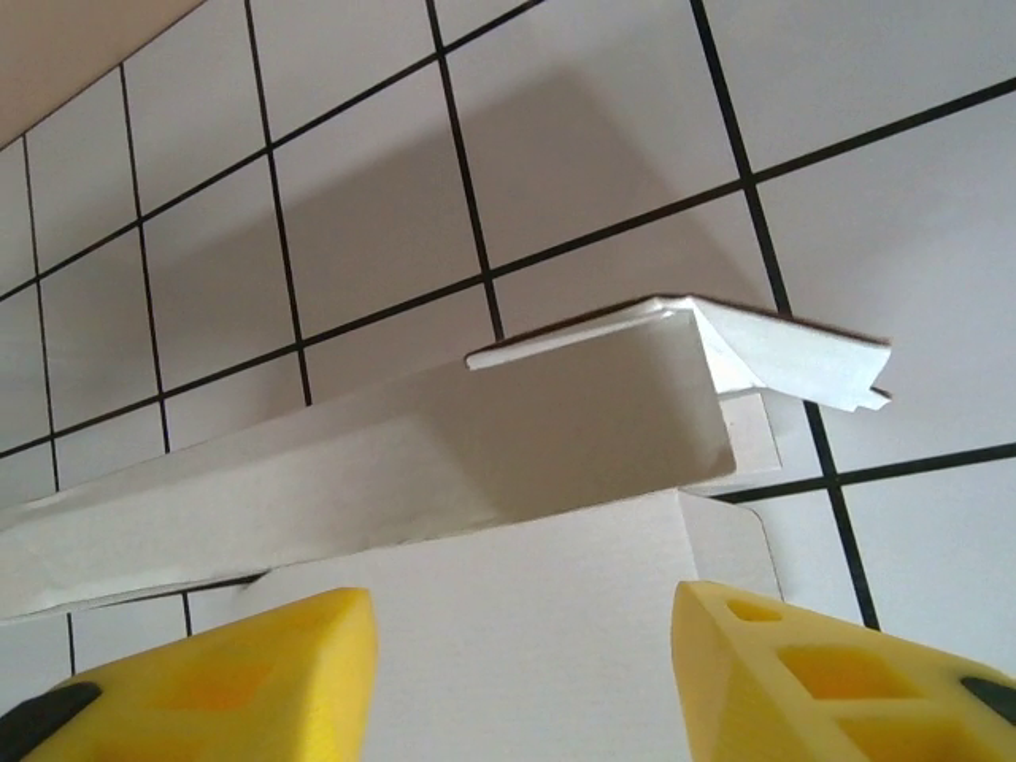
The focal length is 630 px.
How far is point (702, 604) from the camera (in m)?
0.080
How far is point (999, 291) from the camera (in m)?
0.175
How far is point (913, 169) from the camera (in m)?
0.186
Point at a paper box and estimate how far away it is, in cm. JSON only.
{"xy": [418, 464], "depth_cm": 10.0}
